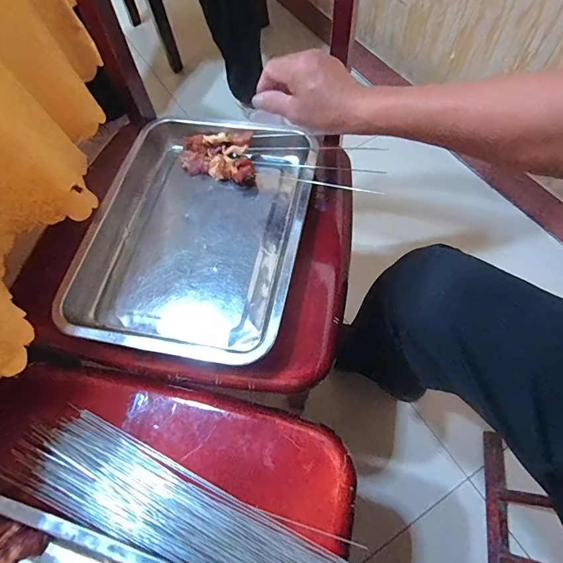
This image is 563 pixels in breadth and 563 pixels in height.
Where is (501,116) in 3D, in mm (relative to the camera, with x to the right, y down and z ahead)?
(190, -143, 339)

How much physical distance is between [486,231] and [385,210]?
10.45 inches

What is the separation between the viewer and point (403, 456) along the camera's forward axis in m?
0.78

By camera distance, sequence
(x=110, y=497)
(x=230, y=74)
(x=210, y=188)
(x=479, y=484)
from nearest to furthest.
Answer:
1. (x=110, y=497)
2. (x=210, y=188)
3. (x=479, y=484)
4. (x=230, y=74)

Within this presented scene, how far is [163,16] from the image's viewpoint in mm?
1252

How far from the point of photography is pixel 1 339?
37.5cm

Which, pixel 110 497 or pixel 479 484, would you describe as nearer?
pixel 110 497

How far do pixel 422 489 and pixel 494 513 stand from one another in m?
0.12

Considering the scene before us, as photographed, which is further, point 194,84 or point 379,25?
point 194,84

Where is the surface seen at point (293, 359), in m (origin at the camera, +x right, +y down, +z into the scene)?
(0.014, 0.090, 0.446)

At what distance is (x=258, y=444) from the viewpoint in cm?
40.5

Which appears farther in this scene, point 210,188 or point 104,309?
point 210,188

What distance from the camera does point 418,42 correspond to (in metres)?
1.07

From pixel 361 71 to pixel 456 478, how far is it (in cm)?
124.4

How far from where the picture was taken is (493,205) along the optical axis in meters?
1.02

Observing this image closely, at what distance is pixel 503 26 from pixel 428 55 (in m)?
0.24

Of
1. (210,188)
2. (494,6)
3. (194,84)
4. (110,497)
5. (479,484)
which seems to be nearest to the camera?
(110,497)

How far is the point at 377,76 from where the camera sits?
4.216 ft

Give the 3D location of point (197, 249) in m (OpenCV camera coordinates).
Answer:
(-0.110, -0.042, 0.511)

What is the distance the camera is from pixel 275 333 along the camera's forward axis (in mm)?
408

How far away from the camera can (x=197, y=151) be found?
58.7 centimetres

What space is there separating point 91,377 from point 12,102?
0.31 meters

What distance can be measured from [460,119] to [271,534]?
422mm
